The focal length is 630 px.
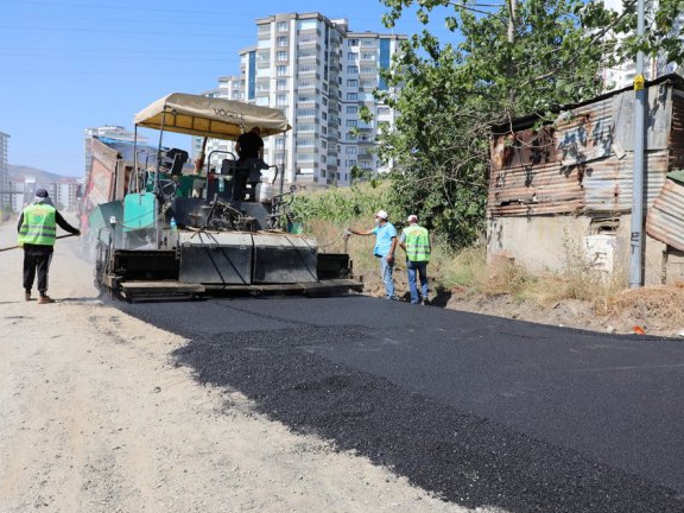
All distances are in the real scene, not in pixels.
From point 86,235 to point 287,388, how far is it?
10.5 meters

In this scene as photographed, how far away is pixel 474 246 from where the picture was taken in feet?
40.5

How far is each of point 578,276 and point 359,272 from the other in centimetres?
485

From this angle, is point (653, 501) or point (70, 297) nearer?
point (653, 501)

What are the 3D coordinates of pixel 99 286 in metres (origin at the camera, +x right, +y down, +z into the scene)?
(-3.64, 0.45, 9.43)

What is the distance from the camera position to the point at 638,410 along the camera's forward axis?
3.75 metres

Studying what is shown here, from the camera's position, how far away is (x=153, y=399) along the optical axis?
4.03m

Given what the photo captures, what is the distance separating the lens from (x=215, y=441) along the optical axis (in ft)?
11.0

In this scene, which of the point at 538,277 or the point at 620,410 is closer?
the point at 620,410

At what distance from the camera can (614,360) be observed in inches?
202

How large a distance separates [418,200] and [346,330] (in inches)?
320

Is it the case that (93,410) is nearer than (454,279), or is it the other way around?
(93,410)

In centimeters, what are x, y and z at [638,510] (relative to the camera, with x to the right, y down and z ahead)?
(117, 100, 256)

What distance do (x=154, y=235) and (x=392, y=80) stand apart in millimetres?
5885

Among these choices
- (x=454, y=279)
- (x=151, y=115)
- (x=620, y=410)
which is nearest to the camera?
(x=620, y=410)

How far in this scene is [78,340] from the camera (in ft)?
18.6

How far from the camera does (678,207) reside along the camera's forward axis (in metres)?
8.17

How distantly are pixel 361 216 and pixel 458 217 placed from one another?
624 centimetres

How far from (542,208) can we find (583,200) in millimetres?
891

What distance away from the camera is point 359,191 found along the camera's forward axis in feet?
66.4

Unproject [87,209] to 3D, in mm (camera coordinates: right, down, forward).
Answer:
(-5551, -1022, 13678)

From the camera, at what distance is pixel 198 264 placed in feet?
25.8

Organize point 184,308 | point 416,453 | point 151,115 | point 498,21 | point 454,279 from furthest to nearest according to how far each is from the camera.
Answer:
point 498,21, point 454,279, point 151,115, point 184,308, point 416,453
